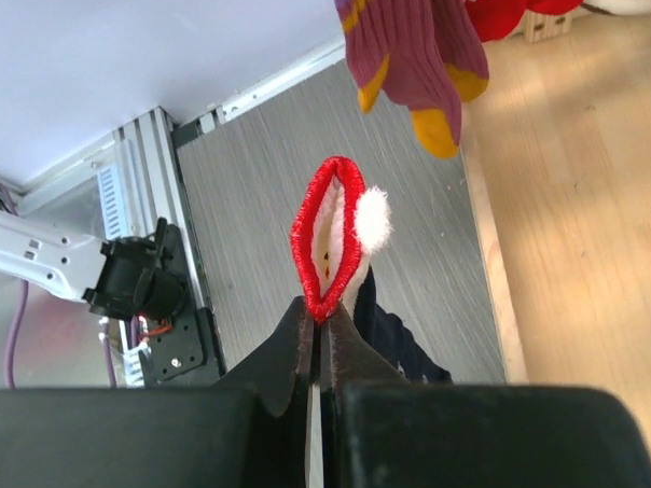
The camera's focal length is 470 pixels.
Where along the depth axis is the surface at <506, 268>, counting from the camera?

Roughly 46.8 cm.

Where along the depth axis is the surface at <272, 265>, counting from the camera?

Roughly 56.9 cm.

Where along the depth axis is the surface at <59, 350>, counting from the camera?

Roughly 63.4 cm.

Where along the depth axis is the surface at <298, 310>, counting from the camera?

Roughly 12.7 cm.

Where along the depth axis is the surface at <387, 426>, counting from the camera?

Roughly 3.2 cm.

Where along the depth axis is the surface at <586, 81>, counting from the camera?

Roughly 50.5 cm.

